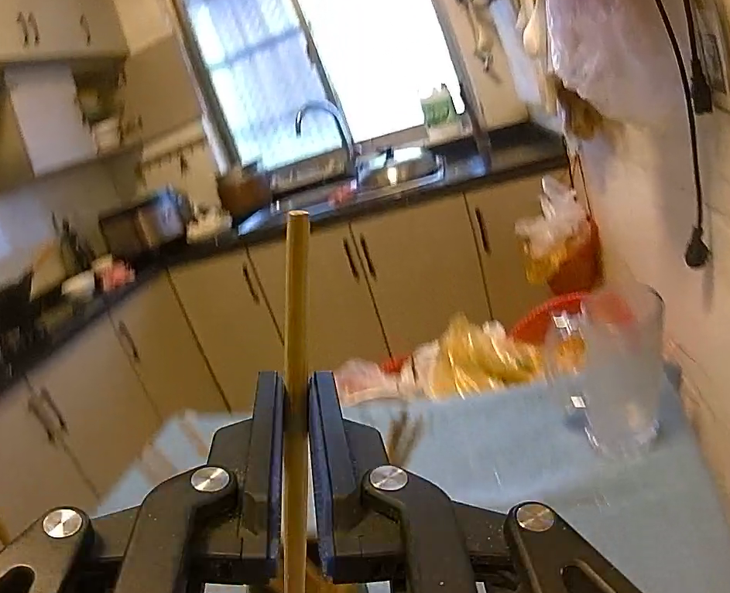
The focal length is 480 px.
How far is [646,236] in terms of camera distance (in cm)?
76.3

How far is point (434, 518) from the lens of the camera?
7.0 cm

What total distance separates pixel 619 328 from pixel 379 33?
1793 mm

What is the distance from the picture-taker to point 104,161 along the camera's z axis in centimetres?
205.1

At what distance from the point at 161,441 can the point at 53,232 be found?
1547 mm

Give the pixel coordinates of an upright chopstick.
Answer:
[296, 300]

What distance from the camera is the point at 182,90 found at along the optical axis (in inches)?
73.76

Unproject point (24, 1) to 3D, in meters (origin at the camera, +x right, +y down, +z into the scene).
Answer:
(-1.232, -1.105, 1.169)

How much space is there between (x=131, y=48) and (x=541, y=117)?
1808mm

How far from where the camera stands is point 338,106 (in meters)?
1.910

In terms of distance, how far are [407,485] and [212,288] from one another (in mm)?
1658

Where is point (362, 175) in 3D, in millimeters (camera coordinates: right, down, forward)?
(-3, -414, 1596)

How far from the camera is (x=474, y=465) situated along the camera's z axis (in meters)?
0.466

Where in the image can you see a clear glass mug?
(622, 393)

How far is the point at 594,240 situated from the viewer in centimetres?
113.4

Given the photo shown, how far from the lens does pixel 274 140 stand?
2059 millimetres

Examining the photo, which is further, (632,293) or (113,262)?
(113,262)

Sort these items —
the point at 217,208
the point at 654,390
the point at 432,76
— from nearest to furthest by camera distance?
1. the point at 654,390
2. the point at 432,76
3. the point at 217,208

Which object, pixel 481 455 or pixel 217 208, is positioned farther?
pixel 217 208
